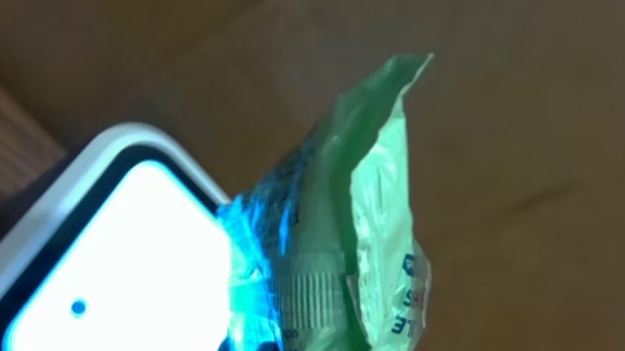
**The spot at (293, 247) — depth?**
7.8 centimeters

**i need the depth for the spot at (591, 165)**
21.2 centimeters

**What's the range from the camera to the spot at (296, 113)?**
22.2 centimeters

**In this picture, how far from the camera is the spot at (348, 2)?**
19.6 centimeters

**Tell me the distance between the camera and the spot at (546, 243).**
23.5 centimeters

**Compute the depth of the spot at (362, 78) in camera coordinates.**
21.0 centimeters

